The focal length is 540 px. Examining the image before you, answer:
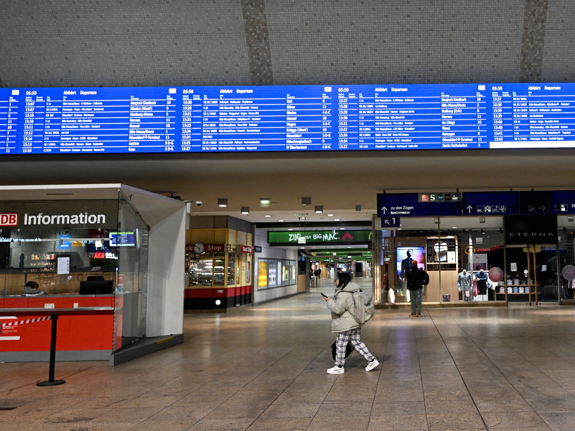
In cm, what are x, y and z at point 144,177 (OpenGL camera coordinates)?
(-270, 72, -1014)

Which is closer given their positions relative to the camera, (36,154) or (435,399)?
(435,399)

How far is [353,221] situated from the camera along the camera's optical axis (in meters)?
22.9

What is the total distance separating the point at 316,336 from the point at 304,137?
4.14 metres

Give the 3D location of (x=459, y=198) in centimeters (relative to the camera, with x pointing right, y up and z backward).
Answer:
(363, 37, -1135)

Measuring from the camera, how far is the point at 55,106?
895 centimetres

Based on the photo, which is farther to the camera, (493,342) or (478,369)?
(493,342)

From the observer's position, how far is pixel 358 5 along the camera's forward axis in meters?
8.53

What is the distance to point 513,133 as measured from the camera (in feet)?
28.9

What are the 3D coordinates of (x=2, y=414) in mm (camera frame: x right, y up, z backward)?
(-2636, -1840, -4949)

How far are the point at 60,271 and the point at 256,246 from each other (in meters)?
13.3

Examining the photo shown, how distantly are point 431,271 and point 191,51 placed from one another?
12.4 metres

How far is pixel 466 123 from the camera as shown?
8.82m

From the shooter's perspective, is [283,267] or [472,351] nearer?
[472,351]

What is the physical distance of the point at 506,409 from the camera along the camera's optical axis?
4.72 metres

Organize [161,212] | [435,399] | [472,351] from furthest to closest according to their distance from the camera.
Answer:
[161,212], [472,351], [435,399]

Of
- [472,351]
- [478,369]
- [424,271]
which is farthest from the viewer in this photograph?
[424,271]

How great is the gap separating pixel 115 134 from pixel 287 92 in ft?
9.58

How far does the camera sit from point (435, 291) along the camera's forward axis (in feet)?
60.5

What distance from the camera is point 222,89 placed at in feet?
29.1

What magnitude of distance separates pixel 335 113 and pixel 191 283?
11705 mm

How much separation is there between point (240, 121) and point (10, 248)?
442cm

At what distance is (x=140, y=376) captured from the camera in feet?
22.1
